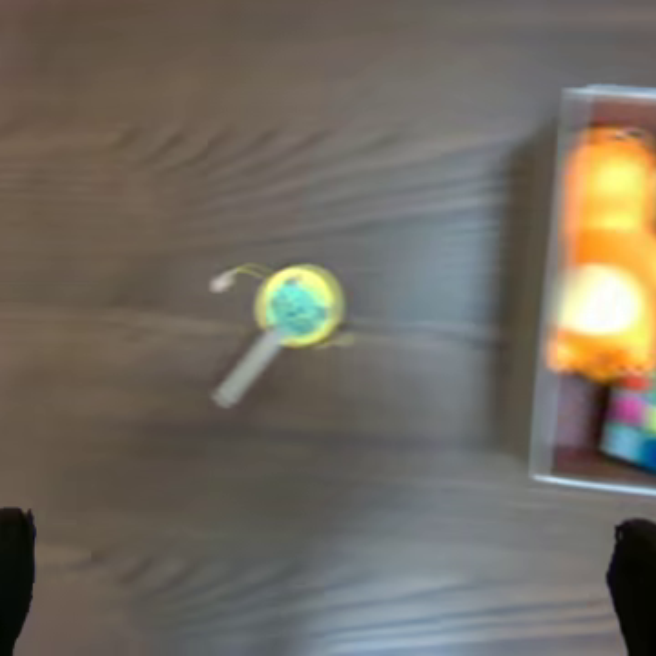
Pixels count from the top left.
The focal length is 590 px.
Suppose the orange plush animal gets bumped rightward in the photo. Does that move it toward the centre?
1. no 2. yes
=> 1
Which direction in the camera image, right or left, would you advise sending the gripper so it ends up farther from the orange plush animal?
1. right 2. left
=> 2
